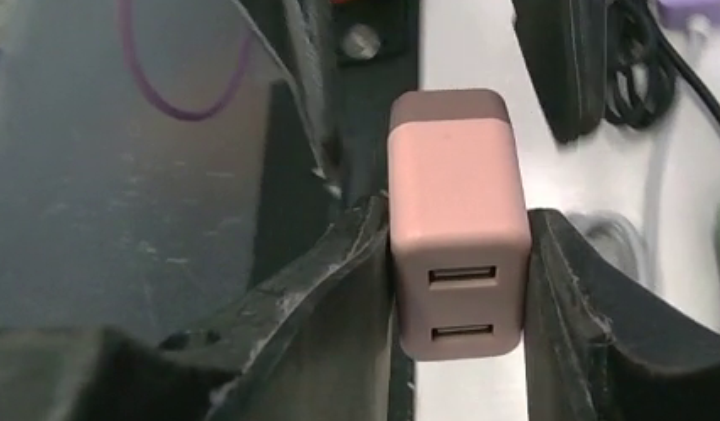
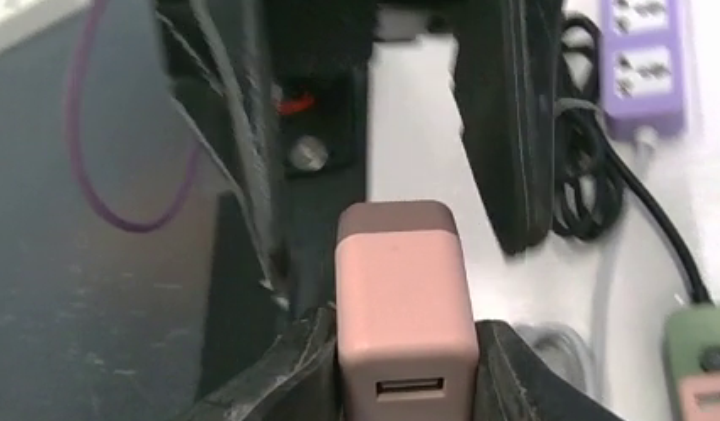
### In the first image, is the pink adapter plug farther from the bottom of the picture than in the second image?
yes

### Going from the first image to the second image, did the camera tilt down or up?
up

